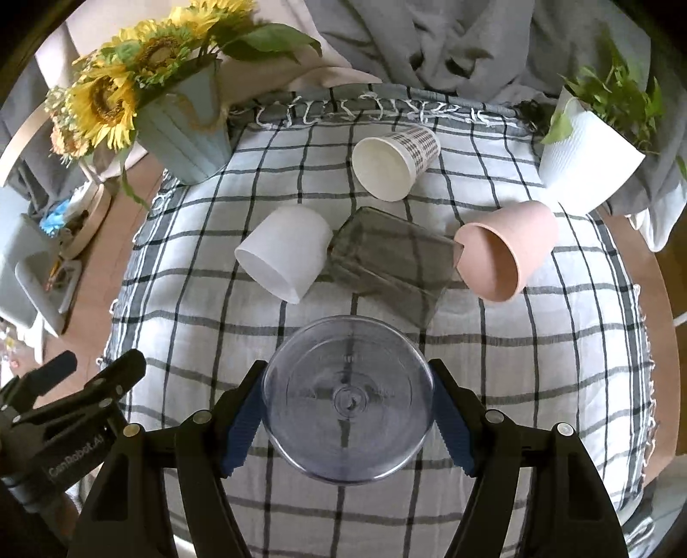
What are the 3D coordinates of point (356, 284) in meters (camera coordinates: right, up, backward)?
(0.007, 0.009, -0.212)

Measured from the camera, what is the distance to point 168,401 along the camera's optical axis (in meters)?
0.20

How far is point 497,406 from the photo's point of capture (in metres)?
0.18

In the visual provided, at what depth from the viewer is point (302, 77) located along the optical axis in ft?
1.07

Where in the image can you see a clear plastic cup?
[348,399]

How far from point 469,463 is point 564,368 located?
0.718ft

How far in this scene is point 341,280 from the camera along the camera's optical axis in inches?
8.69

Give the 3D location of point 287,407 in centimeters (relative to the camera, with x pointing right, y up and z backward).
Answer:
(-2.2, -4.1, -8.9)

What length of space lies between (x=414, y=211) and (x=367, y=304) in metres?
0.12

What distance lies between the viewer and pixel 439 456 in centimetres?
17.3

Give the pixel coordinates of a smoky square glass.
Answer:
(395, 262)

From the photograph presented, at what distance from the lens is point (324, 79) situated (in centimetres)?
33.2

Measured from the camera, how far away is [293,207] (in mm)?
204

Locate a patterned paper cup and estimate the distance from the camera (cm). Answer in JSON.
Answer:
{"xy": [395, 159], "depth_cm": 22.4}

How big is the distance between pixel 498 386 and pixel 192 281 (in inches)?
12.39

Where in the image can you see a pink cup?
(507, 253)

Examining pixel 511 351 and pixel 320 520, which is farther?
pixel 511 351

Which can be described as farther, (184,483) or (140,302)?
(140,302)

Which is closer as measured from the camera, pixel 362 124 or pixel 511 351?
pixel 511 351

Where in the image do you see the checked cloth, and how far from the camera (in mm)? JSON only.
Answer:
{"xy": [537, 386], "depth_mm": 185}

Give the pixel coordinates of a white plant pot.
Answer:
(588, 159)

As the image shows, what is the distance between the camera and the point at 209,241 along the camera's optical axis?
0.27 m

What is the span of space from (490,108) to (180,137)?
17.90 inches
